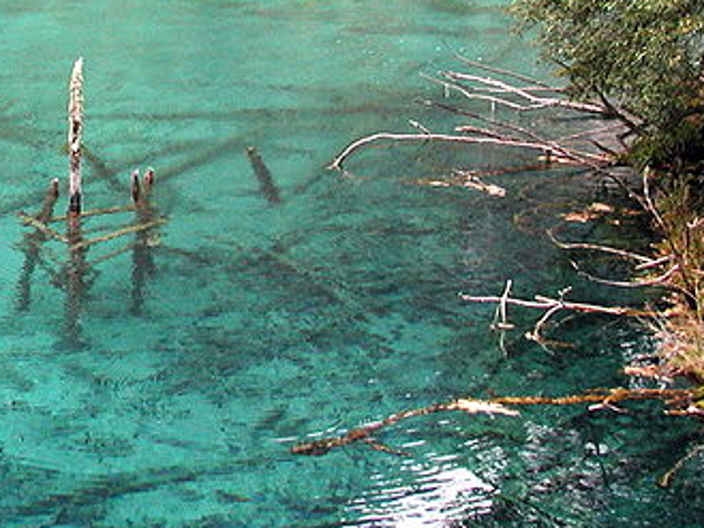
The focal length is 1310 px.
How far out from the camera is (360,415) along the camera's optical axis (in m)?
12.3

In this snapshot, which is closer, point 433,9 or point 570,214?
point 570,214

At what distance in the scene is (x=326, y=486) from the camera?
36.4ft

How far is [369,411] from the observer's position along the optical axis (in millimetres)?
12431

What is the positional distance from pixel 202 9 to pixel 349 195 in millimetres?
20789

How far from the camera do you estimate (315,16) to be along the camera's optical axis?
37.5 meters

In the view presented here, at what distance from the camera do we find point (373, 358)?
13.6m

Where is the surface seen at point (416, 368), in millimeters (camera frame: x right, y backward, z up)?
(609, -13406, -1022)

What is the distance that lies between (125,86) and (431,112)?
6497mm

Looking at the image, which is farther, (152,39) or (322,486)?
(152,39)

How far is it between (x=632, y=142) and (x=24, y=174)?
30.3 ft

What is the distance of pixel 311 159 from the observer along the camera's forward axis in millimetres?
21284

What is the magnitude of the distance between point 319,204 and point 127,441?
25.6 feet

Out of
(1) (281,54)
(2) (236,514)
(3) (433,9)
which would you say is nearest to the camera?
(2) (236,514)

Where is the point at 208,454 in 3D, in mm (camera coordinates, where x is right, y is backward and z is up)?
(-1239, -11408, -1627)

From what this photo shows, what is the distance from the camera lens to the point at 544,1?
17.5 m

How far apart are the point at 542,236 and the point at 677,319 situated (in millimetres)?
4439

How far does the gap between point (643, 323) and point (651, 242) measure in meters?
2.85

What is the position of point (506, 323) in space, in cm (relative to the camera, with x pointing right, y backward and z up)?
(161, -1451, -62)

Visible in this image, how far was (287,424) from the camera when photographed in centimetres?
1206

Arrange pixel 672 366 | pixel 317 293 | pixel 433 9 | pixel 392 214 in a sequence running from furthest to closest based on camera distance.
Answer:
1. pixel 433 9
2. pixel 392 214
3. pixel 317 293
4. pixel 672 366

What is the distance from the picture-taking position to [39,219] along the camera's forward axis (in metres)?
17.3

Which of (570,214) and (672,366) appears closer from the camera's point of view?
(672,366)
